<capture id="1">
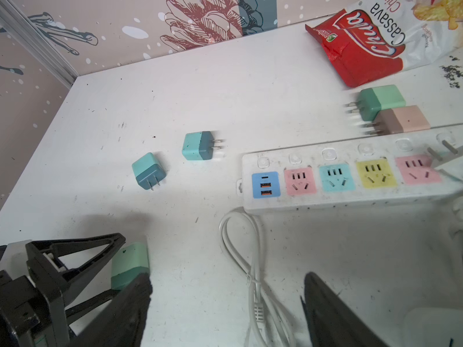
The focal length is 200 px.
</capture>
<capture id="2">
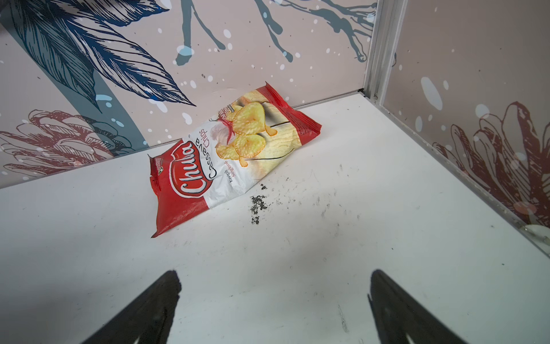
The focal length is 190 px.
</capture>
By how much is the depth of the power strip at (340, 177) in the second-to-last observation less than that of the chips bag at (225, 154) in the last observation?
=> 6.5 centimeters
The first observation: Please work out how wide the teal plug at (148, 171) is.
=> 4.5 centimeters
